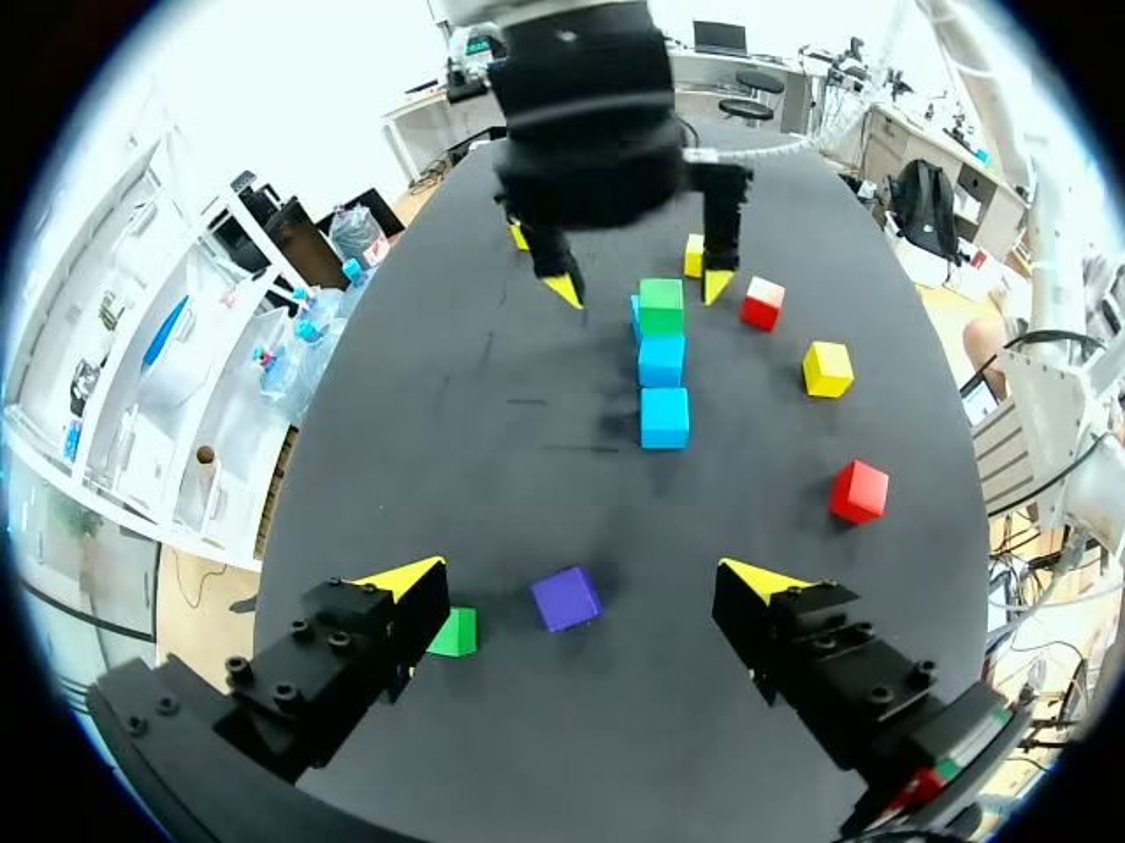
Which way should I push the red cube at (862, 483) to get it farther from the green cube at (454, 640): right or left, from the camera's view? Right.
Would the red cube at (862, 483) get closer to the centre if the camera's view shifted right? Yes.
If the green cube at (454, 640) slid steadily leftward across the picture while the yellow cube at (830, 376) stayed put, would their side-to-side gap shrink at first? No.
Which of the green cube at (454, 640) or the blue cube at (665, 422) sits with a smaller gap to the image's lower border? The green cube.
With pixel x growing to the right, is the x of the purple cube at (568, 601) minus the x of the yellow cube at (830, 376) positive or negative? Negative.
